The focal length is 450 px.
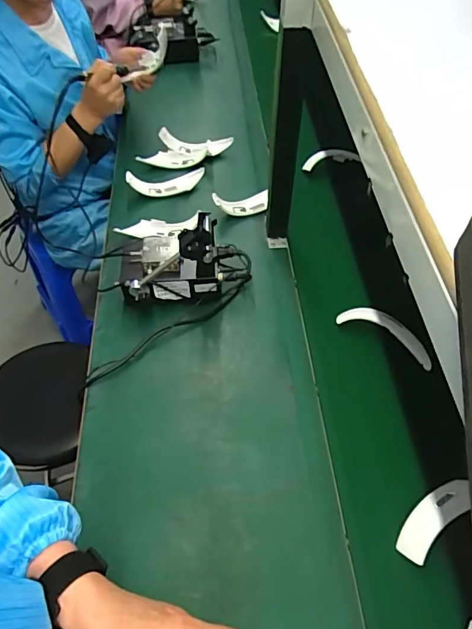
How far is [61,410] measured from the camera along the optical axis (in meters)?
1.040

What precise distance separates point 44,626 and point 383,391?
1.987 ft

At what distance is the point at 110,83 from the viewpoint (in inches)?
38.54

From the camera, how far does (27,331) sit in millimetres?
1914

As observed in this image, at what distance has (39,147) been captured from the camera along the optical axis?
1047 millimetres

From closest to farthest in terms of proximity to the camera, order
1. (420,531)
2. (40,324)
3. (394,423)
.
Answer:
(420,531), (394,423), (40,324)

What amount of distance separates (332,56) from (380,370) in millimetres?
509

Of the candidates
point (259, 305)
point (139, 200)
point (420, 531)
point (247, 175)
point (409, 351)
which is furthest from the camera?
point (247, 175)

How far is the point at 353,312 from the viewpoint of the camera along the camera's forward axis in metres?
0.833

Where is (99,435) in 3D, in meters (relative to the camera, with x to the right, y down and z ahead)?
(-0.219, 0.196, 0.717)

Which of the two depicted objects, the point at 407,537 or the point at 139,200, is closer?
the point at 407,537

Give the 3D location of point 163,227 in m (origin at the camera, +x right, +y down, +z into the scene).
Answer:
(-0.156, -0.187, 0.992)

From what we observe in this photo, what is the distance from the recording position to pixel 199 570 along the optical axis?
58.4cm

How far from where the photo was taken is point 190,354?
2.677ft

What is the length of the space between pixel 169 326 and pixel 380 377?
38.2cm

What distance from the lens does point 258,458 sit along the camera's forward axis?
0.677 metres

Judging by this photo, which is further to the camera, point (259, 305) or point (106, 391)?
point (259, 305)

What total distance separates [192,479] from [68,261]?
35.24 inches

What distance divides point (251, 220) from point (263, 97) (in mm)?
582

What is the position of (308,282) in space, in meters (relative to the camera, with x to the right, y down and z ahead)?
(0.185, -0.081, 1.171)

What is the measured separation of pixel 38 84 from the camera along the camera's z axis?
3.324ft

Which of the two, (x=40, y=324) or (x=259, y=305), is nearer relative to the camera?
(x=259, y=305)

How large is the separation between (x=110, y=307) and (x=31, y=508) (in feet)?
1.834
